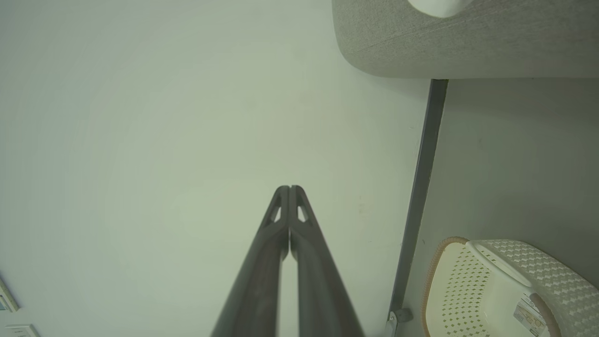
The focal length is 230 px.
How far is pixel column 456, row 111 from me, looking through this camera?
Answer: 56.5 cm
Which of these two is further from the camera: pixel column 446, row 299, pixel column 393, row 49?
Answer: Pixel column 446, row 299
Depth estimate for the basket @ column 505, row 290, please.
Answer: 48.6 cm
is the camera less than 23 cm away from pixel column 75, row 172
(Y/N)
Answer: N
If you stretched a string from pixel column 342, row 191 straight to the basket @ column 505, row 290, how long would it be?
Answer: 43.1 cm
